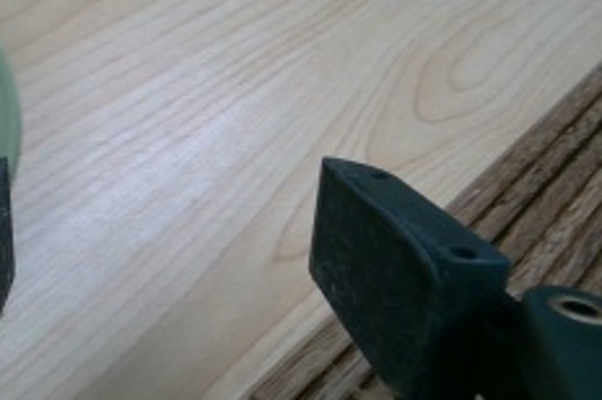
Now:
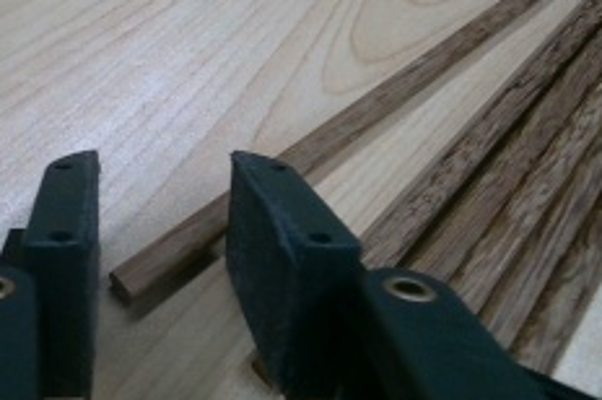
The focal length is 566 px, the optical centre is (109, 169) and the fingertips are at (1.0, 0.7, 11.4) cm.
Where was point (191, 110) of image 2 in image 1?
[232, 208]
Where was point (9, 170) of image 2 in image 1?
[84, 252]
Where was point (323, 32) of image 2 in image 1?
[343, 143]
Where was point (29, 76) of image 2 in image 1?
[102, 172]
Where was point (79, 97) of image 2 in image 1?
[141, 192]
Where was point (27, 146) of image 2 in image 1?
[99, 233]
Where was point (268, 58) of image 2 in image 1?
[297, 165]
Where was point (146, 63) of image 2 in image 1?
[197, 165]
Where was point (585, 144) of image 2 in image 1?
[554, 256]
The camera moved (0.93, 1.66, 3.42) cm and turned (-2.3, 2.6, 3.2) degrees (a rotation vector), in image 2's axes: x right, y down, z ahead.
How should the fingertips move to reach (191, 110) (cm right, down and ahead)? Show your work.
Match in image 1: (232, 208)
Lens distortion: small
With the camera's turn undone = (232, 208) rotated by (2.3, -2.6, -3.2) degrees = (206, 179)
Disparity in y = 179 - 110 = 69 px
Pixels from centre = 179 - 169 = 10 px
Depth = (focal length × move down - pixels from centre × move ahead) / disparity = (566 × 1.66 - 10 × 3.42) / 69 = (939.56 - 34.2) / 69 = 905.36 / 69 = 13.1 cm
Right of the camera = (x - centre x) × depth / focal length = (191 - 109) × 13.1 / 566 = 1.9 cm
Down from the camera = (y - centre y) × depth / focal length = (110 - 169) × 13.1 / 566 = -1.4 cm
Offset = (right, down, depth) - fingertips = (1.9, -1.4, 13.1) - (1.0, 0.7, 11.4) = (0.9, -2.1, 1.7) cm
Would closing now pinch that exact spot? no
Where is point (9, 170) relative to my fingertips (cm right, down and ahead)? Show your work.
Match in image 1: (84, 252)
Lens distortion: small
With the camera's turn undone = (84, 252) rotated by (2.3, -2.6, -3.2) degrees = (62, 231)
Disparity in y = 231 - 170 = 61 px
Pixels from centre = 231 - 169 = 62 px
Depth = (focal length × move down - pixels from centre × move ahead) / disparity = (566 × 1.66 - 62 × 3.42) / 61 = (939.56 - 212.04) / 61 = 727.52 / 61 = 11.9 cm
Right of the camera = (x - centre x) × depth / focal length = (9 - 109) × 11.9 / 566 = -2.1 cm
Down from the camera = (y - centre y) × depth / focal length = (170 - 169) × 11.9 / 566 = 0.0 cm
Offset = (right, down, depth) - fingertips = (-2.1, 0.0, 11.9) - (1.0, 0.7, 11.4) = (-3.1, -0.7, 0.5) cm
Would closing now pinch that exact spot? maybe
